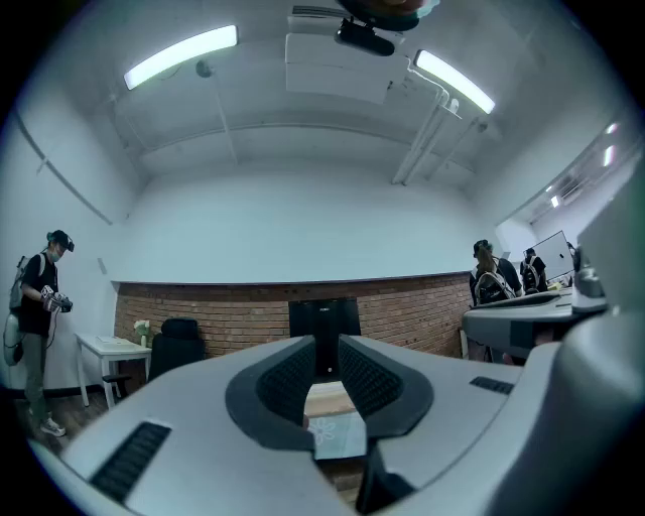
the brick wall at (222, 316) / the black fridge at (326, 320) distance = 1.01 metres
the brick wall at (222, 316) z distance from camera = 1.19 metres
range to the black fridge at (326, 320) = 0.85 metres
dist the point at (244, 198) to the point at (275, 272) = 0.97 metres
